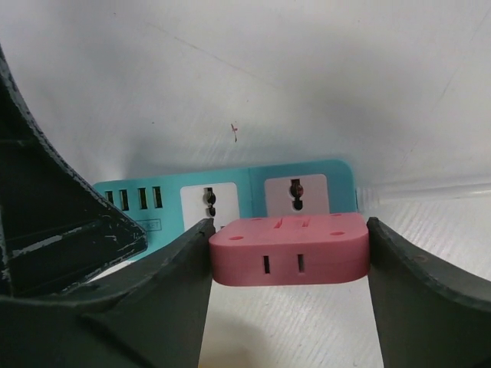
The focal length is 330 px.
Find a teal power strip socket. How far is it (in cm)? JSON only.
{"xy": [304, 188], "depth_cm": 17.1}
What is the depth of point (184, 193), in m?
0.184
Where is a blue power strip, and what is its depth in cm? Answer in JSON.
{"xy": [146, 197], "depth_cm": 19.0}
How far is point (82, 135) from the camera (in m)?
0.228
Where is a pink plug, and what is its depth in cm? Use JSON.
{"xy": [292, 249], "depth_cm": 11.6}
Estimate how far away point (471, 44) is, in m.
0.184
